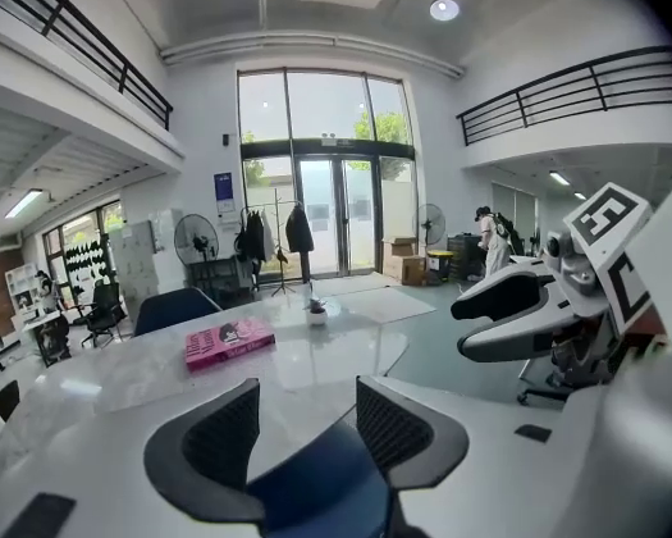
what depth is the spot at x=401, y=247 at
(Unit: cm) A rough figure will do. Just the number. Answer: 377
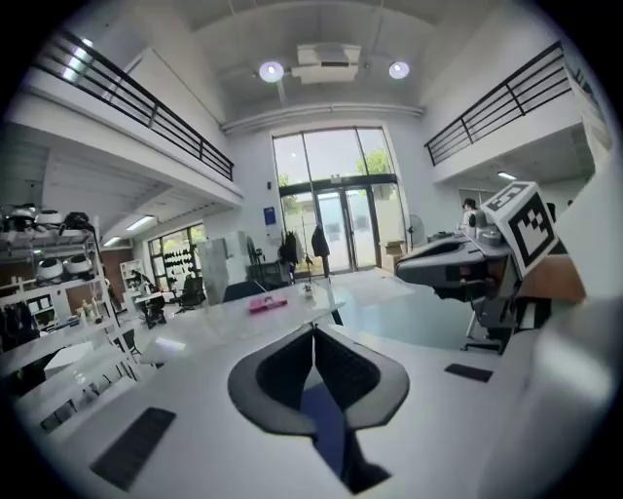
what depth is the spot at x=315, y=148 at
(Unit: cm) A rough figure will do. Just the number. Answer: 404
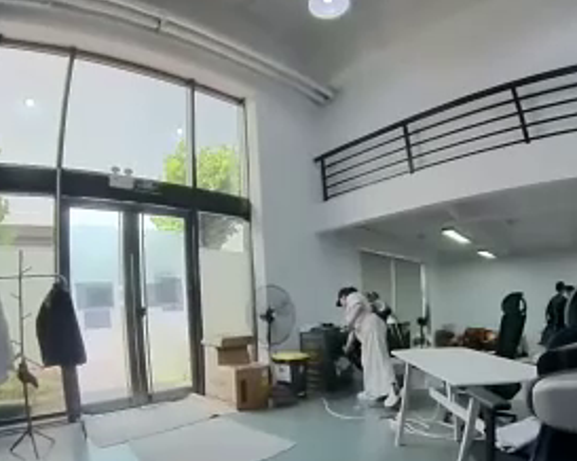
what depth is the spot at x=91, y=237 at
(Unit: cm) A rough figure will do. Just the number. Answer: 336
